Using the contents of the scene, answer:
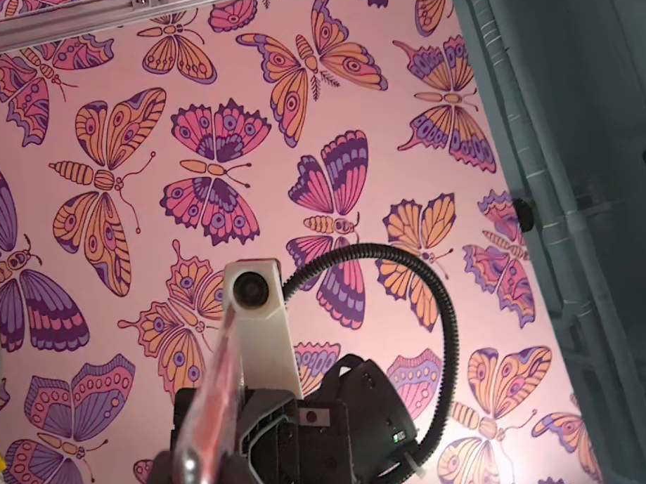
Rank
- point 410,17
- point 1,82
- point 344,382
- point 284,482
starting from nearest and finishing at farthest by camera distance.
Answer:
point 284,482 < point 344,382 < point 1,82 < point 410,17

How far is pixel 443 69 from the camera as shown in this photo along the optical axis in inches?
36.40

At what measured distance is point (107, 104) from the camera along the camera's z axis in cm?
71.7

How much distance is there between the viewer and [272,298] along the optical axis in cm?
29.1

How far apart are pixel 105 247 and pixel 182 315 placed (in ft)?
0.537

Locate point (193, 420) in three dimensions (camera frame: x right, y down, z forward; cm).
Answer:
(-2.4, 3.1, 8.6)

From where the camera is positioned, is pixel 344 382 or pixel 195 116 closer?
pixel 344 382

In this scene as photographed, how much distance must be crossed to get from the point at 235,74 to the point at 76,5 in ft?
0.927

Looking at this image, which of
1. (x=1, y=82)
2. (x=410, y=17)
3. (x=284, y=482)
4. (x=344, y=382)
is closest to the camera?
(x=284, y=482)

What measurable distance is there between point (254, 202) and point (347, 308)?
0.231 m

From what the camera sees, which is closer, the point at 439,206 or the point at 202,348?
the point at 202,348

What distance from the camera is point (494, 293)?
937mm

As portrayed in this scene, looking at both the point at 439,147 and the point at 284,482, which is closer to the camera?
the point at 284,482

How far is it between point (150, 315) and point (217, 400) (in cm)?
69.8

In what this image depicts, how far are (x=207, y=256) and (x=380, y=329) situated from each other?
1.043 ft

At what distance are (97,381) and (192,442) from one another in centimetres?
72.6

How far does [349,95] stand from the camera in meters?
0.862

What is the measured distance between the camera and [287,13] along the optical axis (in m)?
0.828

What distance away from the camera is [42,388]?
0.672m

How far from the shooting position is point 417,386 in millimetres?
882

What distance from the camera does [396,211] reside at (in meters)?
0.884

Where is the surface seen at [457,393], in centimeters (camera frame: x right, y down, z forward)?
(21.1, 23.6, 90.2)

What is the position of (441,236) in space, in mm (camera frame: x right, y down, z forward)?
(191, -13, 909)
